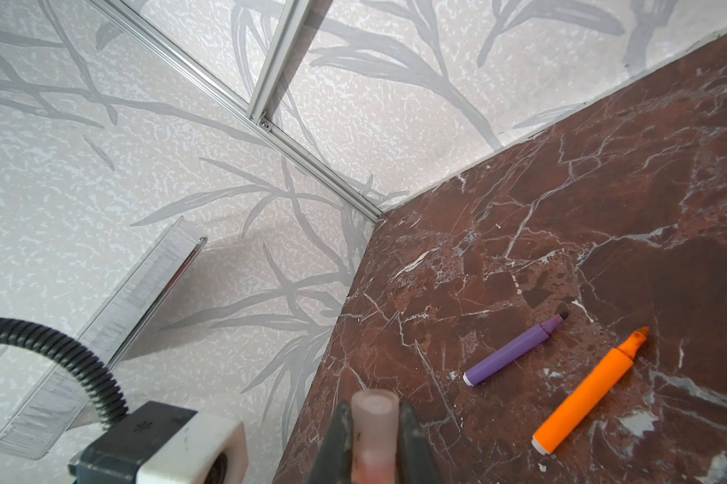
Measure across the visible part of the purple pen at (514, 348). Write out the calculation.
True span: about 12.1 cm
Opposite edges: (464, 381), (568, 314)
Span in the image = sqrt((568 - 464)^2 + (381 - 314)^2) = 124 px
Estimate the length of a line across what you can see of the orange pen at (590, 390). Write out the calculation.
True span: about 12.4 cm
Opposite edges: (536, 450), (648, 328)
Span in the image = sqrt((648 - 536)^2 + (450 - 328)^2) = 166 px
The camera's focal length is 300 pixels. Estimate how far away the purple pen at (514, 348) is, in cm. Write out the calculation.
Depth = focal length * true span / span in the image = 300 * 12.1 / 124 = 29.3 cm
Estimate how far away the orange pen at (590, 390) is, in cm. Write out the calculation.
Depth = focal length * true span / span in the image = 300 * 12.4 / 166 = 22.4 cm
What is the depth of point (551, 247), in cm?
33.7
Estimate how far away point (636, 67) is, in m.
0.38
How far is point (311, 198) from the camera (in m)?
0.78
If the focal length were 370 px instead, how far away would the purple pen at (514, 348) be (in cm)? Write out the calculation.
Depth = focal length * true span / span in the image = 370 * 12.1 / 124 = 36.1 cm
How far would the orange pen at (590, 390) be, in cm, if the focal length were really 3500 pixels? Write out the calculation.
Depth = focal length * true span / span in the image = 3500 * 12.4 / 166 = 261.4 cm
